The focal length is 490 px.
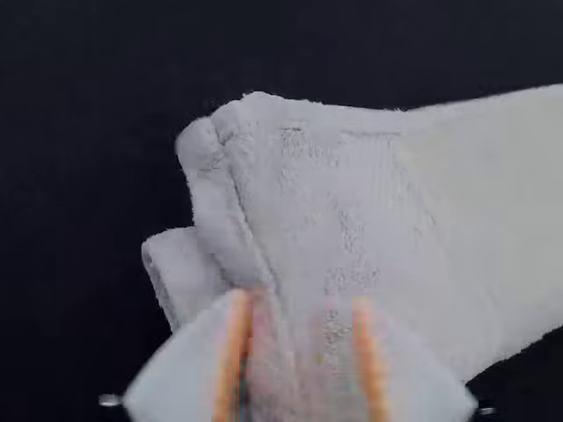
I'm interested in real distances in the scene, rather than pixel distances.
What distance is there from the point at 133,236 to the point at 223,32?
9.8 cm

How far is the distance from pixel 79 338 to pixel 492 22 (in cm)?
26.4

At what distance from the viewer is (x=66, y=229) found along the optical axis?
150 millimetres

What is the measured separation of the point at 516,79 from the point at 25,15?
0.846 ft

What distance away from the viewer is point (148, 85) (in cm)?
17.7

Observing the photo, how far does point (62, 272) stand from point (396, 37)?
0.181 metres

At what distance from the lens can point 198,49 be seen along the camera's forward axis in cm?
18.9

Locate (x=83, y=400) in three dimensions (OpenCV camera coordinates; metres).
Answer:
(-0.071, 0.058, 0.131)

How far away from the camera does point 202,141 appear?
0.396 feet

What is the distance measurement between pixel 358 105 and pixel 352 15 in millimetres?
56

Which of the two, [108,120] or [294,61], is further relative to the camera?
[294,61]

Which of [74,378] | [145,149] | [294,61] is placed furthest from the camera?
[294,61]

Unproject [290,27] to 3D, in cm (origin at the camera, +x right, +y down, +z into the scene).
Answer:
(-0.6, -8.7, 20.4)

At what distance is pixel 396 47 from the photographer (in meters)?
0.215

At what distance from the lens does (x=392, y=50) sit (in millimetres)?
213

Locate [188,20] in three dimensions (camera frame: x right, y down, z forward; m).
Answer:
(-0.051, -0.088, 0.194)

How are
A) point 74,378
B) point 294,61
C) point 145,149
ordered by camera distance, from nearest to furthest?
point 74,378 < point 145,149 < point 294,61

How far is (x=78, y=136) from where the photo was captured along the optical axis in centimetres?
16.3

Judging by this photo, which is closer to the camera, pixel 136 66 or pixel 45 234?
pixel 45 234

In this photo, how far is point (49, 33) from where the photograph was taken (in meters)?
0.176

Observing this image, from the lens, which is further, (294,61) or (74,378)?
(294,61)

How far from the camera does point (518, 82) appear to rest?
0.753ft

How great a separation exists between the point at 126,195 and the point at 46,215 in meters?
0.032
